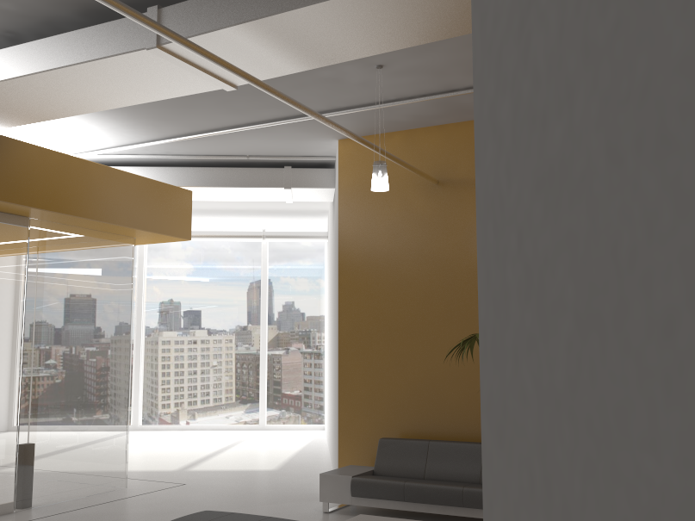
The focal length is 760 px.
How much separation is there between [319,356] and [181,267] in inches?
150

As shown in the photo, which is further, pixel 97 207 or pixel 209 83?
pixel 97 207

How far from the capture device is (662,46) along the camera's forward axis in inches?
30.9

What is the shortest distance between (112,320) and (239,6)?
18.5 ft

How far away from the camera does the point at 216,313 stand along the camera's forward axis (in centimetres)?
1762

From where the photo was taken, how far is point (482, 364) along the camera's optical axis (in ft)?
5.24

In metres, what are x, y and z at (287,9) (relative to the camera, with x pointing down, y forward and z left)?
(-1.71, 5.18, 0.41)

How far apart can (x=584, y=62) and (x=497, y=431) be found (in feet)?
2.46

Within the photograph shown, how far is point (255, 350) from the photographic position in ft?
57.6

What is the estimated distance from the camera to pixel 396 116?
9003mm

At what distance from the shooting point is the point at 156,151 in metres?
10.5

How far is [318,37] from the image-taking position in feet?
18.4

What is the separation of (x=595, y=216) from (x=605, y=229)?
0.04 metres

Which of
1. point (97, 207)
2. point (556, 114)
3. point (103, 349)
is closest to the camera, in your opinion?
point (556, 114)

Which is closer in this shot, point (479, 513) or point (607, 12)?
point (607, 12)

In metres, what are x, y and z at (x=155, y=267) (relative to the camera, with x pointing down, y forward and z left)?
(0.16, 17.68, 4.46)

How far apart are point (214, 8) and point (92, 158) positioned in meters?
6.03

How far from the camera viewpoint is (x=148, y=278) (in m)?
17.7

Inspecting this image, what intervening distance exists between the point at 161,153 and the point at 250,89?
3.05 meters

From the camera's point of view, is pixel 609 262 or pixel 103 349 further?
pixel 103 349

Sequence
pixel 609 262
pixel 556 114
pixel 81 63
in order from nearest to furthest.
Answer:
pixel 609 262 → pixel 556 114 → pixel 81 63

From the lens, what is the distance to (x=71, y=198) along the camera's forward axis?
869 centimetres

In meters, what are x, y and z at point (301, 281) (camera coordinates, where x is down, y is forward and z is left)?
(0.48, 17.82, 1.07)
